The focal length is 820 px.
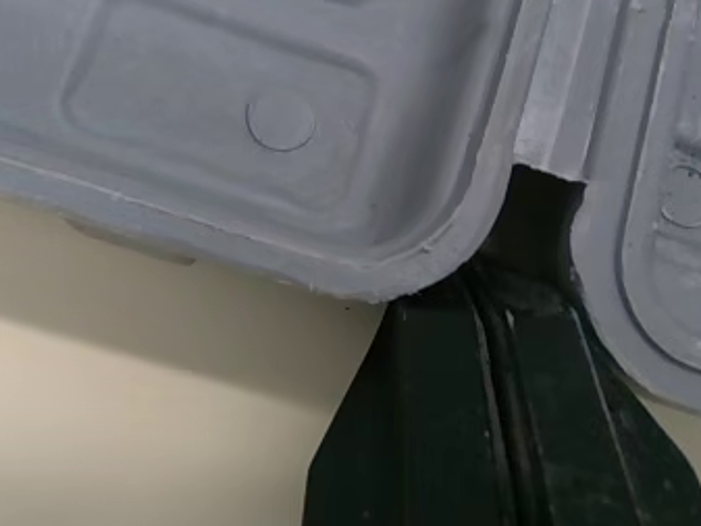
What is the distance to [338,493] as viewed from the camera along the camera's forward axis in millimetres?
63

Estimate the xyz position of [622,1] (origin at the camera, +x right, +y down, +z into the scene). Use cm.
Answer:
(2.9, -2.8, 8.4)

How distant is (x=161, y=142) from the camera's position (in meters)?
0.092

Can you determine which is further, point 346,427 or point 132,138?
point 132,138

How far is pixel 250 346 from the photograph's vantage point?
3.79 inches

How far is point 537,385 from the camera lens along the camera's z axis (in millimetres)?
68

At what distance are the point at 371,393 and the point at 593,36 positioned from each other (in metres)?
0.043

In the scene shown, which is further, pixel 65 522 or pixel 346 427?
pixel 65 522

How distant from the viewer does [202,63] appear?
94 mm

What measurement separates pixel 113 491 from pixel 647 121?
0.071 m

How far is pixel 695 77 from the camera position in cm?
10.2

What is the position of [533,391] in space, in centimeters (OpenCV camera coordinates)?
(1.5, 1.1, 6.7)

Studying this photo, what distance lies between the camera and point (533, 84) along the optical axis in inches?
3.18

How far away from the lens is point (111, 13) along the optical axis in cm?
9.4

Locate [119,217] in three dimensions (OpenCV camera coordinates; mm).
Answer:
(-21, -4, 75)

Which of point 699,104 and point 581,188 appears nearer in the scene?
point 581,188

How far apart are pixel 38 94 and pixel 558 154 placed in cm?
5.7

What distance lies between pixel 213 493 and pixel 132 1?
5.7cm

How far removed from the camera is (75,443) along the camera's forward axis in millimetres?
94

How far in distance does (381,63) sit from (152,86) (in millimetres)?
27
